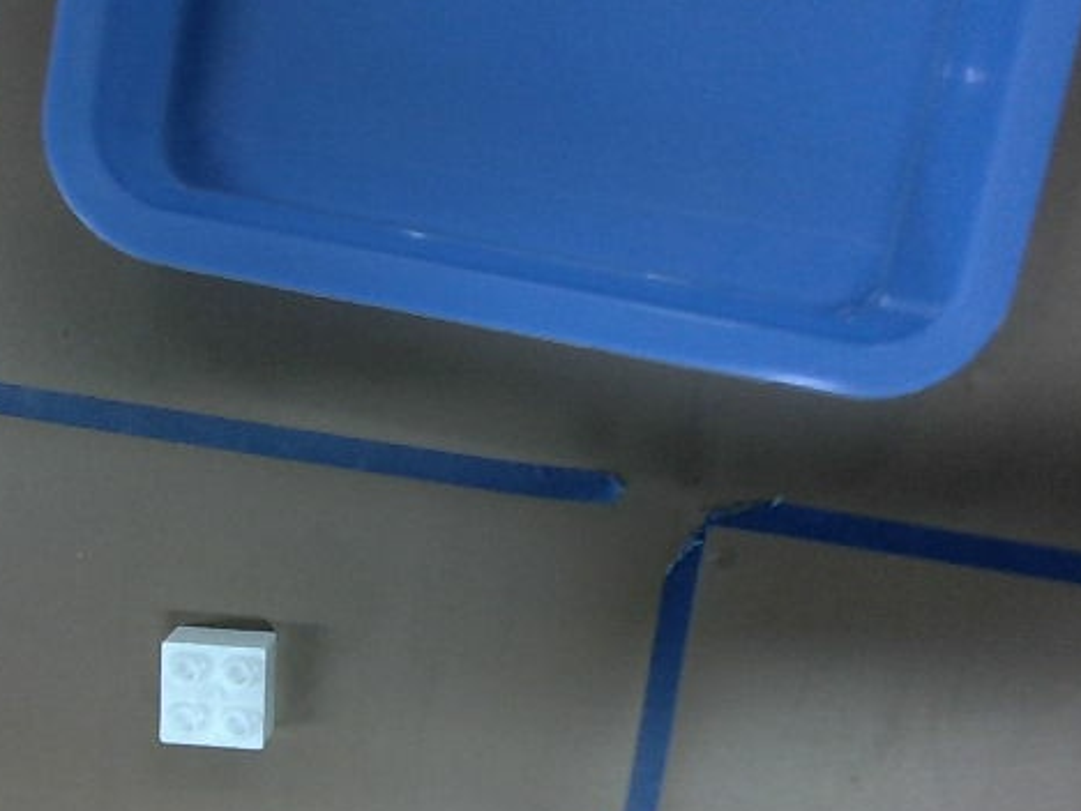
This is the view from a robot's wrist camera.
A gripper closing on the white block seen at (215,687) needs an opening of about 4cm.
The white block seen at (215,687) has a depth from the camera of 33cm.
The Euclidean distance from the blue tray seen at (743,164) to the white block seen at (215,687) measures 22cm.
